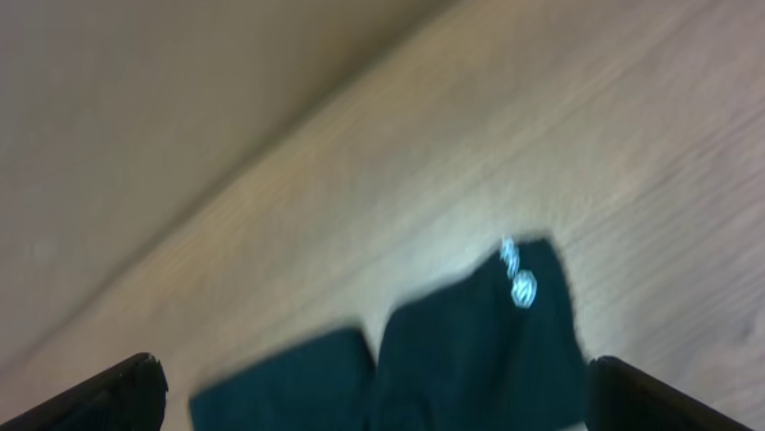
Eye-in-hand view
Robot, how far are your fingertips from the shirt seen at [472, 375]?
27.8 centimetres

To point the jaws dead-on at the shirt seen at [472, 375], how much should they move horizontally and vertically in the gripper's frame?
7.6 centimetres to the right, 18.6 centimetres down

